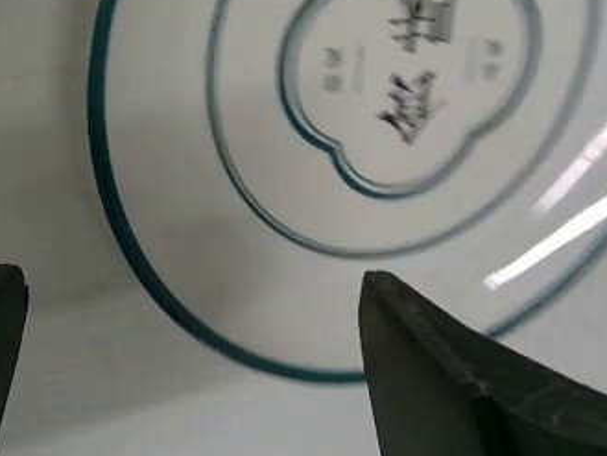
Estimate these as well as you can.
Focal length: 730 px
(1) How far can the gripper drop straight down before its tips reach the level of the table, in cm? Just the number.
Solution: 5.0
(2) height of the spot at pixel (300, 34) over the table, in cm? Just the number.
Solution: 0.0
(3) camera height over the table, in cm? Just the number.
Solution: 17.3
